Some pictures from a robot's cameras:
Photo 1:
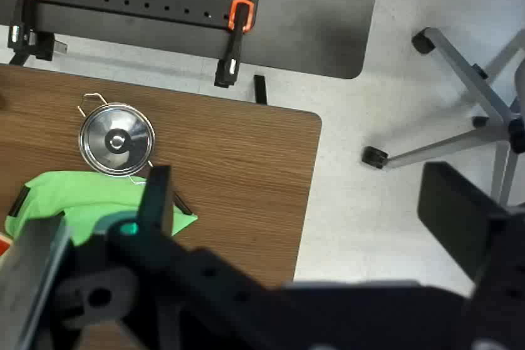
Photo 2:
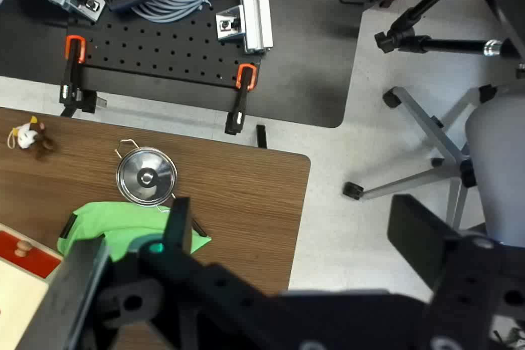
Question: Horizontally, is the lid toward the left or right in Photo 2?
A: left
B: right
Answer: A

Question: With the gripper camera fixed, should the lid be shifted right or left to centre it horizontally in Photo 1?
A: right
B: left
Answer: A

